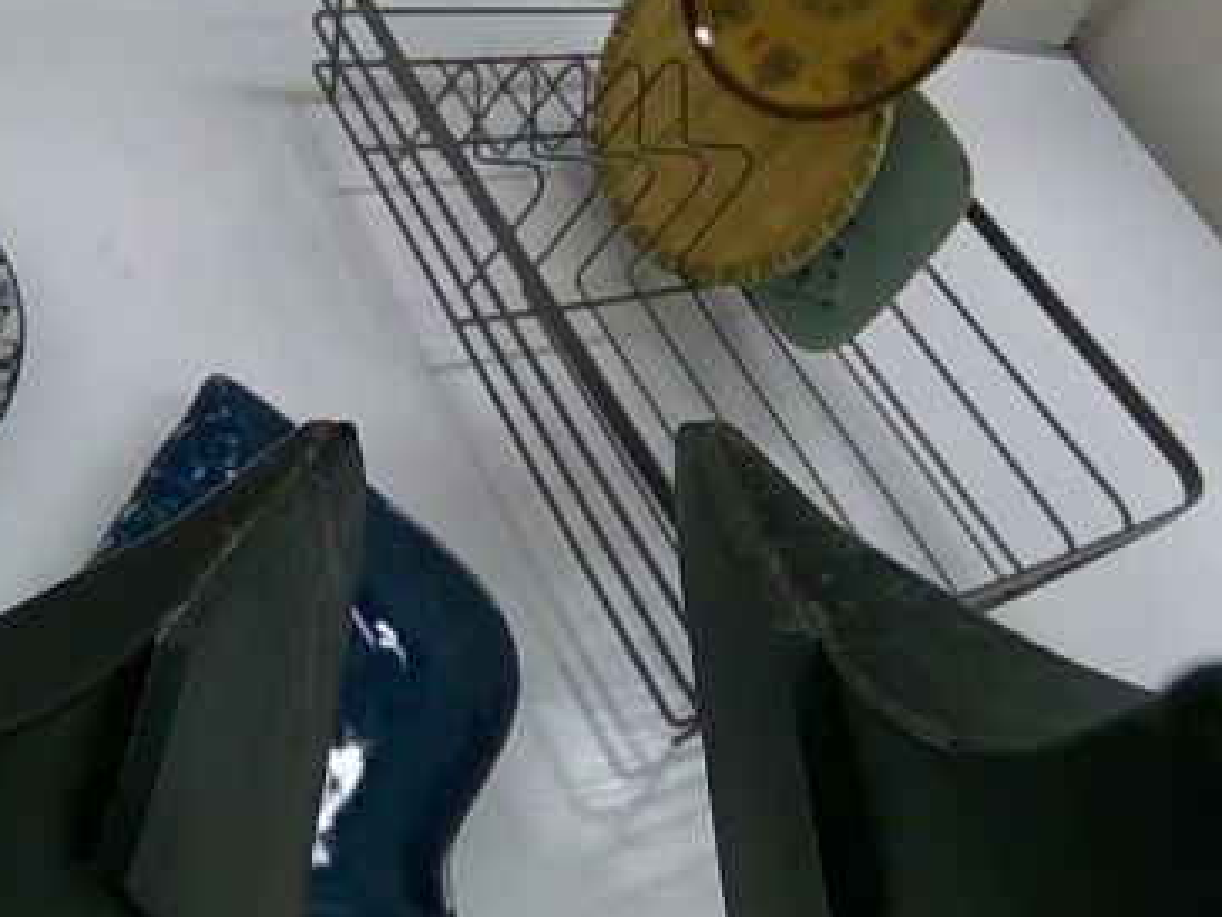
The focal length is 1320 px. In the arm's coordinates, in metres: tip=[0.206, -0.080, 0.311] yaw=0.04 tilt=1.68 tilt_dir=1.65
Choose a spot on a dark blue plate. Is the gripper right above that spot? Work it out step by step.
Dark blue plate: pixel (431, 663)
Going straight down, the gripper lands: below the image
Error right in the image ~ 0.060 m
Error up in the image ~ 0.134 m
Image right, in the arm's axes = (cos(yaw), sin(yaw)) = (cos(0.04), sin(0.04)) = (0.999, 0.040)
Image up, in the arm's axes = (-sin(yaw), cos(yaw)) = (-0.040, 0.999)
Move = error right * image right + error up * image up = 0.060 * (0.999, 0.040) + 0.134 * (-0.040, 0.999) = (0.055, 0.136) m
Target = tip + move = (0.206, -0.080) + (0.055, 0.136) = (0.261, 0.056) m
Length of the move = sqrt(0.055**2 + 0.136**2) = 0.147 m
Lined up (within 0.02 m)? 0.147 >= 0.02, so no
